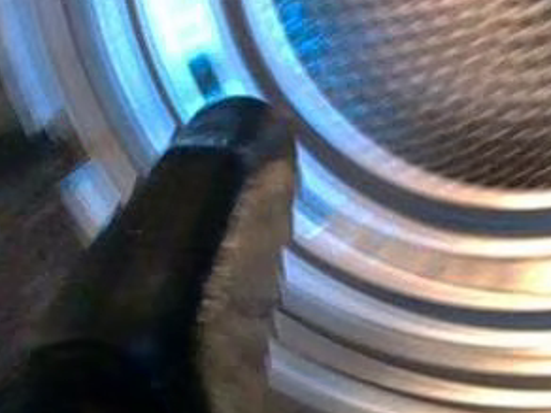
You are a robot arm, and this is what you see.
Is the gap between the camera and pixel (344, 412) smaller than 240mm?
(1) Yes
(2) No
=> (2) No
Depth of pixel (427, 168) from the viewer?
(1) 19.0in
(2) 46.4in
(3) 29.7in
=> (1) 19.0in
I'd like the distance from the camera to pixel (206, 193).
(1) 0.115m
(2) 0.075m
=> (2) 0.075m
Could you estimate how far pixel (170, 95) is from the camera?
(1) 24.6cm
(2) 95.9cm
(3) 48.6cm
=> (3) 48.6cm
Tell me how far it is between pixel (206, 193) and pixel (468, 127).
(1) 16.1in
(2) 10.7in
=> (1) 16.1in
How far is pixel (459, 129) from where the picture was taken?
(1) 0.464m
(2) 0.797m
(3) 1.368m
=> (1) 0.464m
